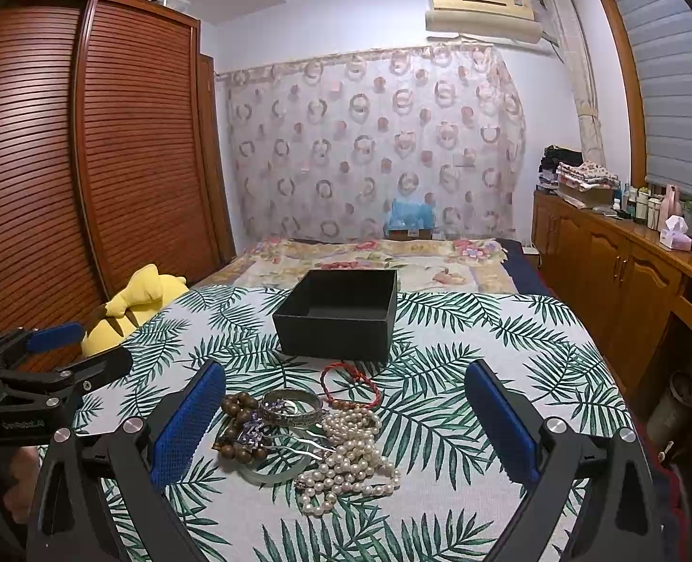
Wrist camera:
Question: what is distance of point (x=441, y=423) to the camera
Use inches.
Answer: Approximately 9.0 in.

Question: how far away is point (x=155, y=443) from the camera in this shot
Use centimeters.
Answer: Somewhere near 6.0 cm.

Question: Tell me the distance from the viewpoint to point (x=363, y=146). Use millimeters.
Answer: Its depth is about 2005 mm.

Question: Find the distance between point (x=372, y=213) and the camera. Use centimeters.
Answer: The depth is 220.2 cm.

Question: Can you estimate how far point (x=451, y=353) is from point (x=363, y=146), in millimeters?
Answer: The distance is about 2005 mm.

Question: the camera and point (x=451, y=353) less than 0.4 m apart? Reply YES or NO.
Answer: YES

